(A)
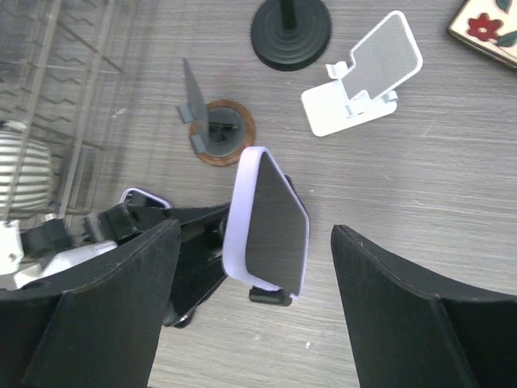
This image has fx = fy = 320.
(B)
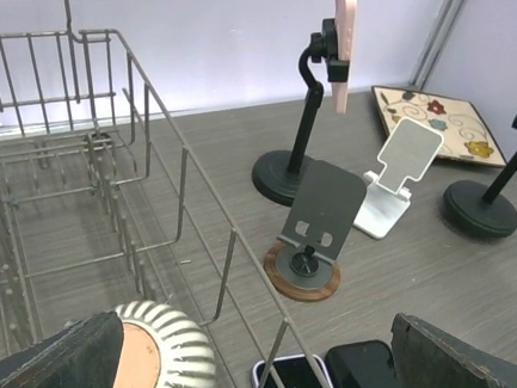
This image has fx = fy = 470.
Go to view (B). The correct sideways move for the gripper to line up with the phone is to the right.
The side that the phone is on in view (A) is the left.
